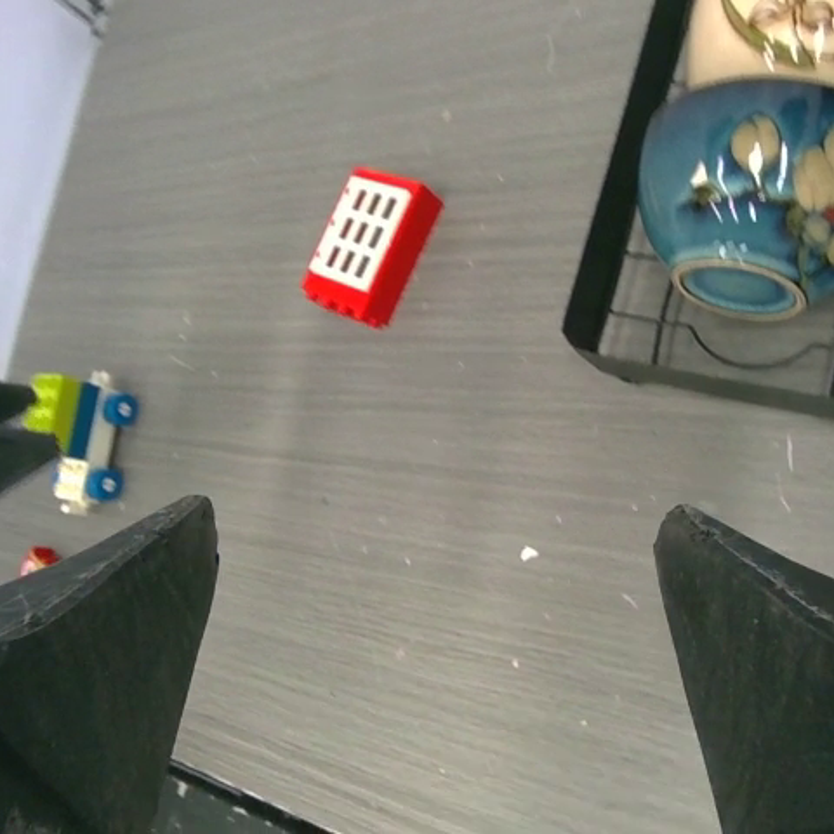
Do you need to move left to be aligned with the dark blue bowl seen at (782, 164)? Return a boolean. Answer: false
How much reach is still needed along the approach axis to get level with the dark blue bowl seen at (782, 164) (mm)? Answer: 184 mm
